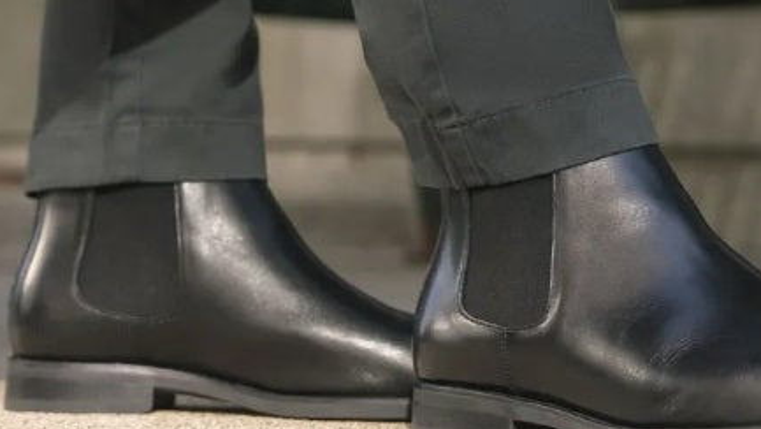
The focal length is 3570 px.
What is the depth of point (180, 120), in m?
2.012
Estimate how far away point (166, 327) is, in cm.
198.1
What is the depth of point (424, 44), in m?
1.795
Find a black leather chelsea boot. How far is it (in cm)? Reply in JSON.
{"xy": [659, 333], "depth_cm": 173.5}
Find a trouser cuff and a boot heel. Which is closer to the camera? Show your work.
Trouser cuff: pixel (529, 138), depth ≈ 177.8 cm
Boot heel: pixel (81, 387), depth ≈ 198.1 cm
Compare the depths: 177.8 < 198.1
Closer: trouser cuff
